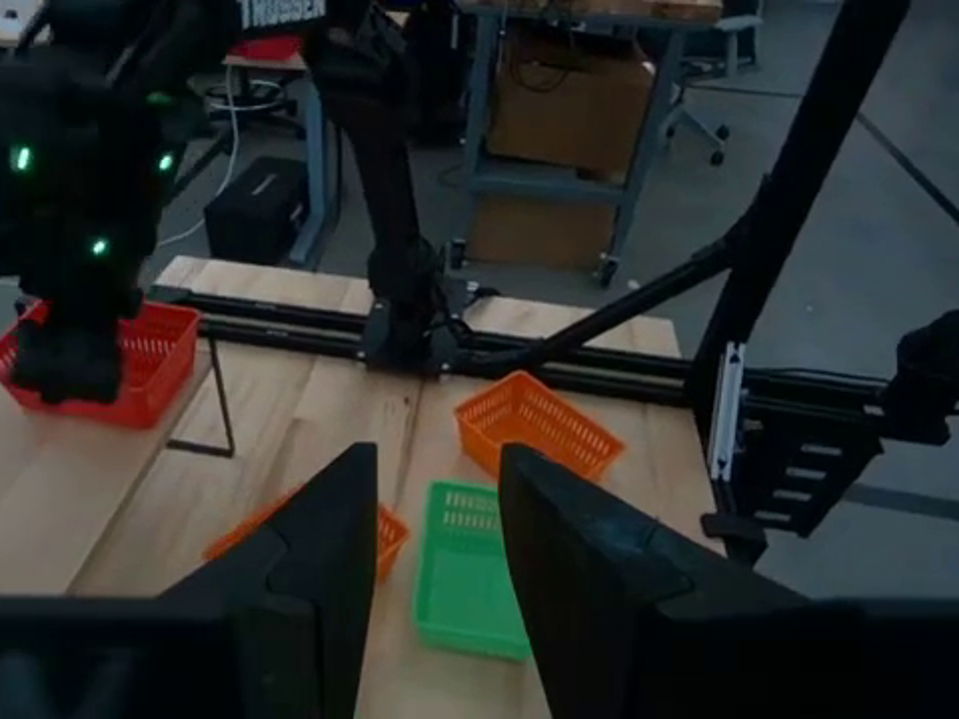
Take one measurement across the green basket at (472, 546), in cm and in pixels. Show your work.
True size ≈ 15.5 cm
Opposite edges: (467, 652), (491, 488)
Size in pixels = sqrt((491 - 467)^2 + (652 - 488)^2) = 166 px
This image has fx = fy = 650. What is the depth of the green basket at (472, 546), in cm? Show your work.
Depth = focal length * true size / size in pixels = 650 * 15.5 / 166 = 60.7 cm
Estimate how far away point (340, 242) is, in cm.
275.9
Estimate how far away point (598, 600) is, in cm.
7.0
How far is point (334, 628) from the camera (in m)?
0.066
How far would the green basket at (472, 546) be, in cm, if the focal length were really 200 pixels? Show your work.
Depth = focal length * true size / size in pixels = 200 * 15.5 / 166 = 18.7 cm
